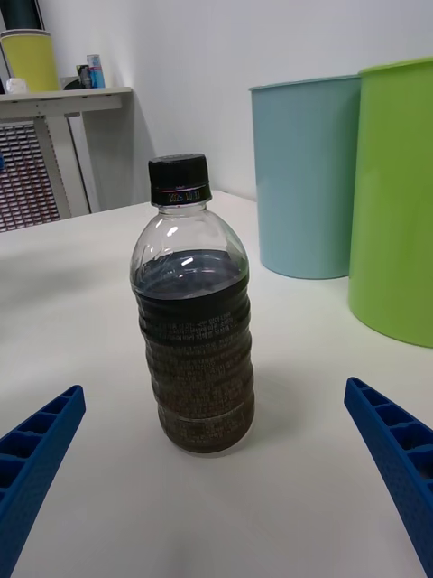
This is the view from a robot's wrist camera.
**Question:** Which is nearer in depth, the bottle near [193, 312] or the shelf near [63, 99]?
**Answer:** the bottle

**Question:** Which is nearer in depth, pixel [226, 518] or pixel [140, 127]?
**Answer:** pixel [226, 518]

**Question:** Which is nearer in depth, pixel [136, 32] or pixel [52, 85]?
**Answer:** pixel [136, 32]

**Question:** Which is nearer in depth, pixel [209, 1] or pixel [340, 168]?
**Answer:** pixel [340, 168]

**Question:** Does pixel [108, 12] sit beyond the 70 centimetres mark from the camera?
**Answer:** yes

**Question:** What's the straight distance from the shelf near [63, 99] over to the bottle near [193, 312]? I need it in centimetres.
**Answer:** 144.4 centimetres

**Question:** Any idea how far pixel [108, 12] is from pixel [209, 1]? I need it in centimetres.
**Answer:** 76.5 centimetres

